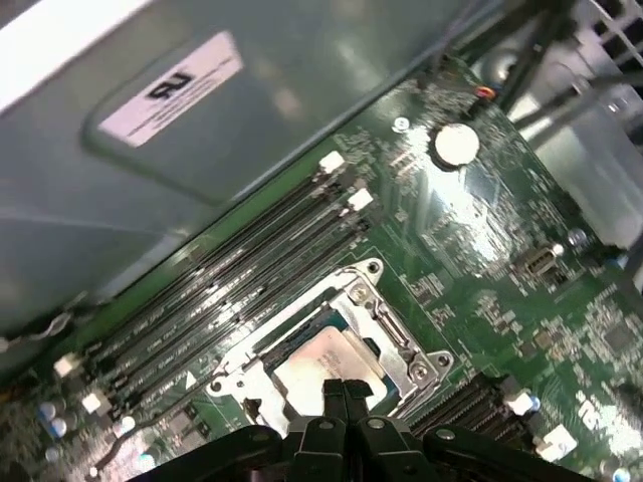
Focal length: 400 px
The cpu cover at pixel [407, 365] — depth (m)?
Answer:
0.185 m
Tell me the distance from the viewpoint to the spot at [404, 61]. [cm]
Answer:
17.4 cm
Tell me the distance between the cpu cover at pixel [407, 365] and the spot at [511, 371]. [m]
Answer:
0.052 m
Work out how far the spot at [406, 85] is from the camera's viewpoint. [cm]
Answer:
19.1 cm
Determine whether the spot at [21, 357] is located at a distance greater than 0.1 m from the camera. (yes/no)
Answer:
Yes
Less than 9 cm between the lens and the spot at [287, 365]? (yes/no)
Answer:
No
